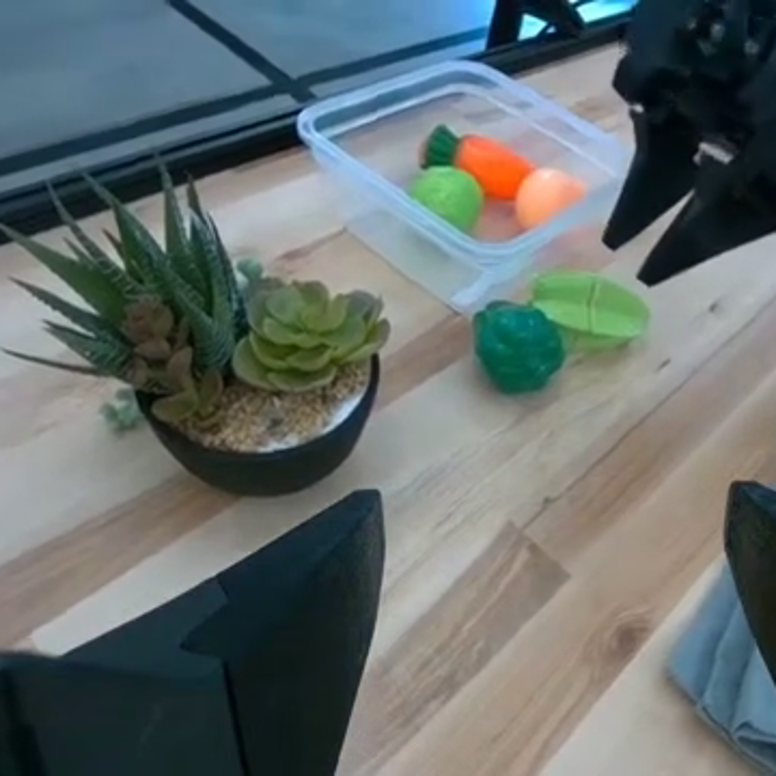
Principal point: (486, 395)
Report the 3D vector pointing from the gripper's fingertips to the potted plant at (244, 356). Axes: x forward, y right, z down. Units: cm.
(17.5, -10.9, -3.5)
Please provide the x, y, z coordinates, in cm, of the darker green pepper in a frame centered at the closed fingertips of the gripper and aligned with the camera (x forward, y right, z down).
(26.2, 0.8, -4.2)
